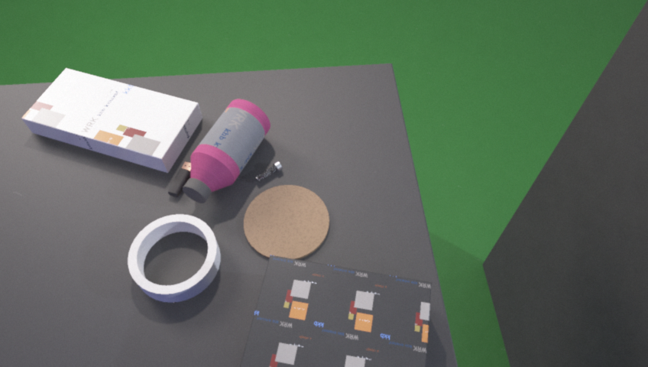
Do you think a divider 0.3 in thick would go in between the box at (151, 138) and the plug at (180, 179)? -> yes
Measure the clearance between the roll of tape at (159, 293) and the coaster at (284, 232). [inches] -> 1.3
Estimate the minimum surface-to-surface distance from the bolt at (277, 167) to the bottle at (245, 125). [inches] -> 0.7
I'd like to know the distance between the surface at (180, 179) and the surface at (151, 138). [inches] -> 2.5
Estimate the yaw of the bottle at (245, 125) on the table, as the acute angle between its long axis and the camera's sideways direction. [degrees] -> 65
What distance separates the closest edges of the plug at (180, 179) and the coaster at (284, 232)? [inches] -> 3.4
